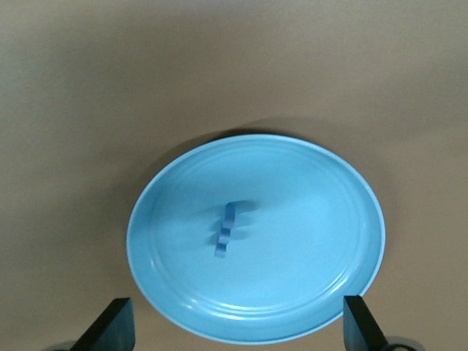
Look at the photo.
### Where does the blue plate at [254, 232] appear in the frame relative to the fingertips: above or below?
above

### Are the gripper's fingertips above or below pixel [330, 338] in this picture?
above

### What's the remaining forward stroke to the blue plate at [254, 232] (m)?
0.126 m

